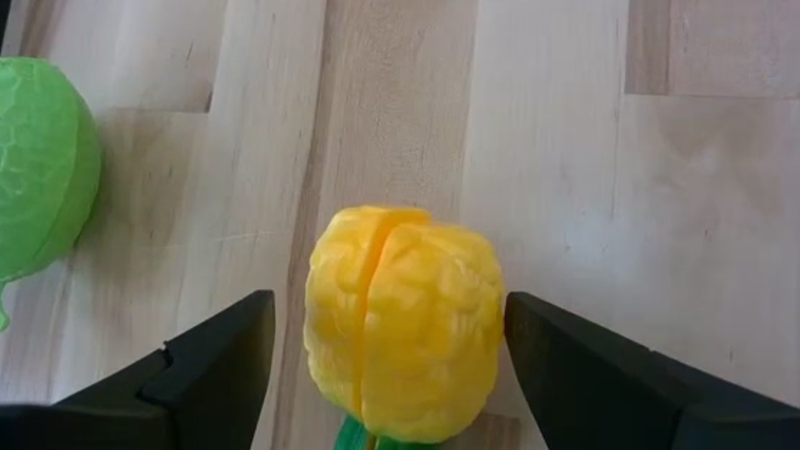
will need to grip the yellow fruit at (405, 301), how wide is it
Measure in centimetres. The true width of the yellow fruit at (405, 301) is 4.5 centimetres.
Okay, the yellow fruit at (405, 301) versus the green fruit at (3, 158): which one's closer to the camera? Checking the yellow fruit at (405, 301) against the green fruit at (3, 158), the one with less depth is the yellow fruit.
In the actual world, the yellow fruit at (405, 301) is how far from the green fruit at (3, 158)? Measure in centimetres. The real-world distance between the yellow fruit at (405, 301) and the green fruit at (3, 158) is approximately 11.6 centimetres.
